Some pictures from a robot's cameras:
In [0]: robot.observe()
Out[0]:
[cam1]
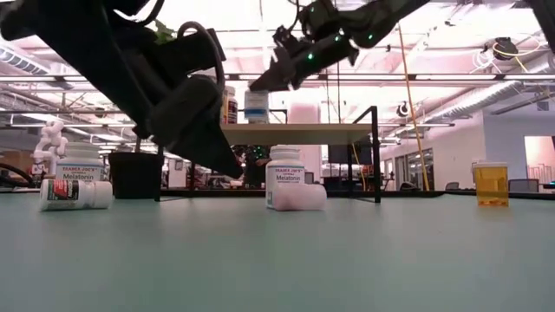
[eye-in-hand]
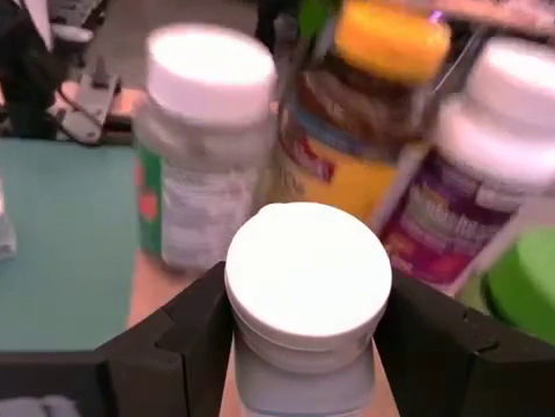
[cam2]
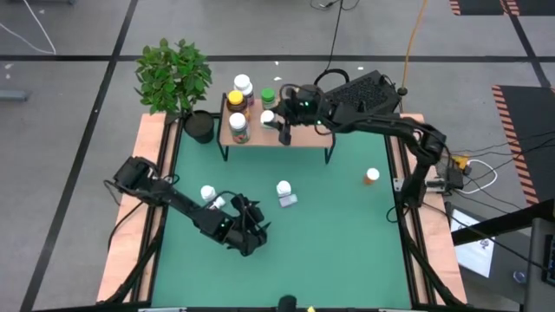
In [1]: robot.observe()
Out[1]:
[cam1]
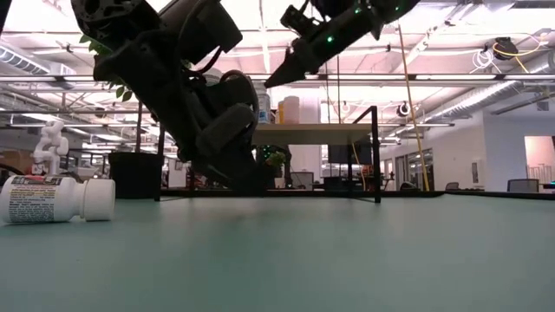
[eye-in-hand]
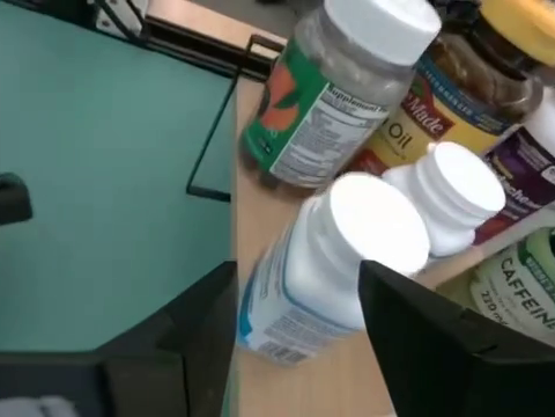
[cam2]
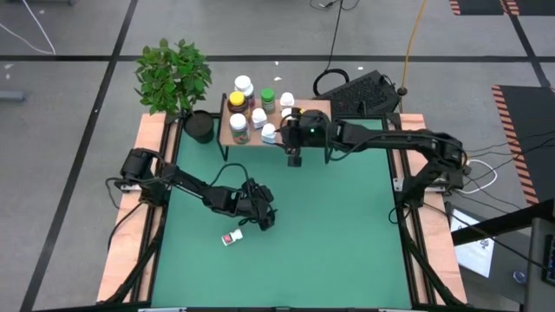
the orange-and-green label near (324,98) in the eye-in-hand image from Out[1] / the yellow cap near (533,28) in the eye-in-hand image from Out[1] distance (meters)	0.098
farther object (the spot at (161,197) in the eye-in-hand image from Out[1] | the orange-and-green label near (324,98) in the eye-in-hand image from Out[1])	spot at (161,197) in the eye-in-hand image from Out[1]
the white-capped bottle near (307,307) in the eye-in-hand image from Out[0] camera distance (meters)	0.077
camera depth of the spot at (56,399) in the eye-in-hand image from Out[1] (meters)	0.035
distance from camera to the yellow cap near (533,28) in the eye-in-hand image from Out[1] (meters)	0.171
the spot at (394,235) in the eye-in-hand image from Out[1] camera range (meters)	0.124
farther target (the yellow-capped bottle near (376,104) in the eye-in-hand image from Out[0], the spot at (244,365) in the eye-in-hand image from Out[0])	yellow-capped bottle near (376,104) in the eye-in-hand image from Out[0]
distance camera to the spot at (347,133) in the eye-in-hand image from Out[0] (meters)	0.160
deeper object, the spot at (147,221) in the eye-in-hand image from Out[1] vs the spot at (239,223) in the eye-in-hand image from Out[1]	spot at (147,221) in the eye-in-hand image from Out[1]
